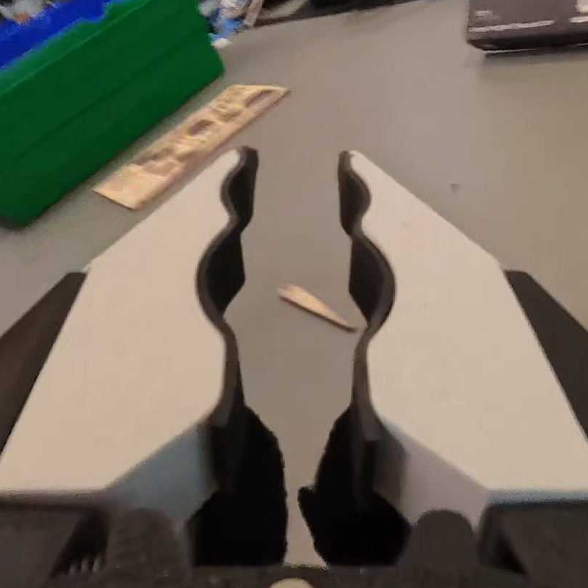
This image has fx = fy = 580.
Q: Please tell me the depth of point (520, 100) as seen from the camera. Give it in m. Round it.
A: approximately 0.30m
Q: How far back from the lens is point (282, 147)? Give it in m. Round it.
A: approximately 0.40m
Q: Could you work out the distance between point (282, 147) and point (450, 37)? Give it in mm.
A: approximately 152mm
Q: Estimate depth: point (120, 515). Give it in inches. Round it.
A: approximately 3in
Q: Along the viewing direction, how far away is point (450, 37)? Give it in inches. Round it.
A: approximately 16in
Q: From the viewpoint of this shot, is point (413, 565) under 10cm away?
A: yes
